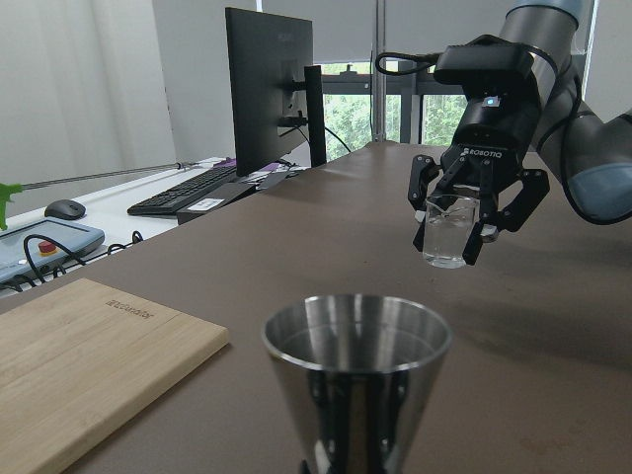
measured depth of the spot at pixel (x=142, y=411): 373 mm
camera-to-spot at pixel (x=260, y=31) distance: 949 mm
depth of the spot at pixel (x=352, y=378): 128 mm
farther target (the spot at pixel (x=489, y=416), the spot at pixel (x=124, y=206)): the spot at pixel (x=124, y=206)
the spot at pixel (x=64, y=25) depth estimate: 2278 mm
sensor-to-spot at pixel (x=55, y=35) distance: 2329 mm
